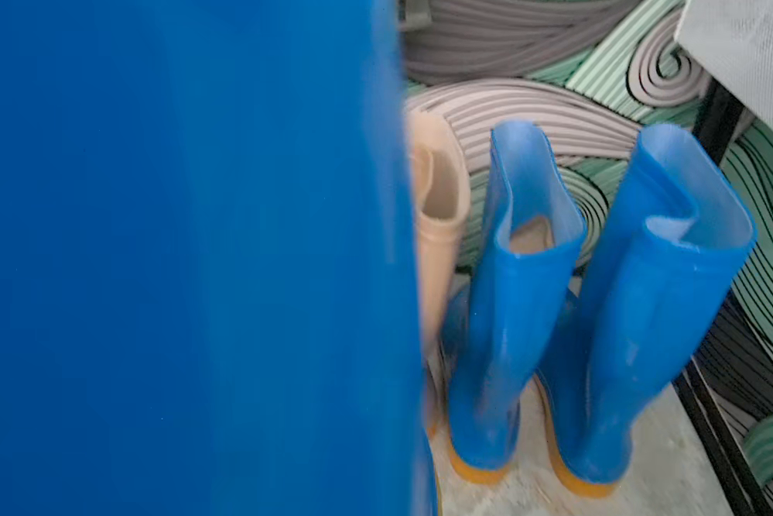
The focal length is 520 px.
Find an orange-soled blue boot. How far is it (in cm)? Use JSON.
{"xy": [678, 235], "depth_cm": 32.2}
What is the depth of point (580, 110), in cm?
61.3
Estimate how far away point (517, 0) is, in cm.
55.6
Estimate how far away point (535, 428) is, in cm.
53.1
